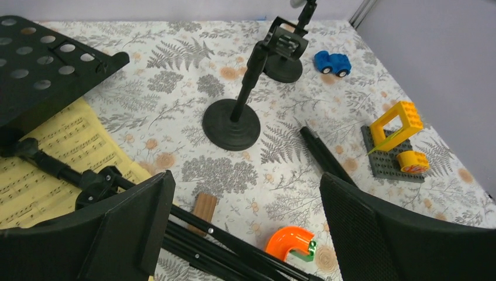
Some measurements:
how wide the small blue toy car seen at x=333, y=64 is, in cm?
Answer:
4.9 cm.
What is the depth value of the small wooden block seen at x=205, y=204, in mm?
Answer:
384 mm.
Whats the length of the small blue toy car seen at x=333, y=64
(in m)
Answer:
0.098 m.
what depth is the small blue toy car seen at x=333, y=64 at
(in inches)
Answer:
25.2 in.
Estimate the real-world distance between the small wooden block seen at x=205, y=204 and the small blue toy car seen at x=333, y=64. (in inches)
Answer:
19.0 in.
